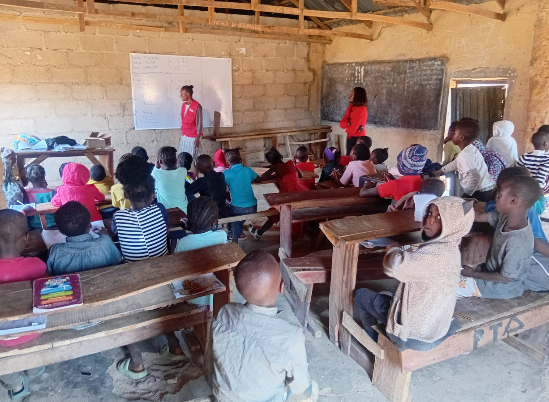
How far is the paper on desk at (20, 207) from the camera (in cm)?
319.3
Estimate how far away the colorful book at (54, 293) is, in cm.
159.7
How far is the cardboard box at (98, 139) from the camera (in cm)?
515.6
